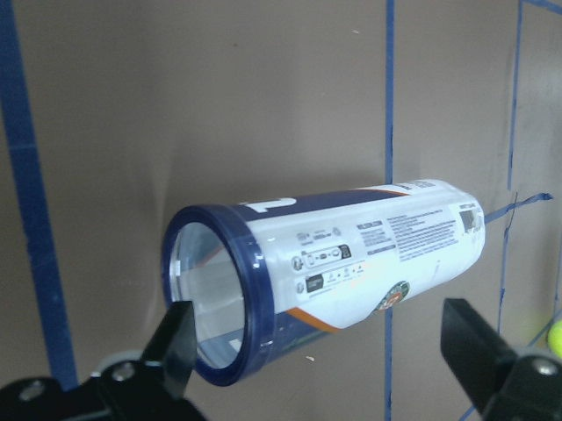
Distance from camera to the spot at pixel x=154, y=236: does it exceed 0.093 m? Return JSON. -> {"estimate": true}
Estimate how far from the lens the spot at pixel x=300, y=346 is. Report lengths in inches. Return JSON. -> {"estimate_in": 7.0}
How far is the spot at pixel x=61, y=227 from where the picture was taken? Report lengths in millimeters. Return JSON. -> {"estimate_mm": 173}
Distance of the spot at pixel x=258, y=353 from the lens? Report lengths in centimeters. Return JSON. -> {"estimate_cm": 15.6}
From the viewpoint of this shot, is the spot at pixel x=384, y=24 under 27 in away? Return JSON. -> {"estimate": true}
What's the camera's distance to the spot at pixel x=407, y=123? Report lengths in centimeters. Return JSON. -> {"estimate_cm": 33.0}
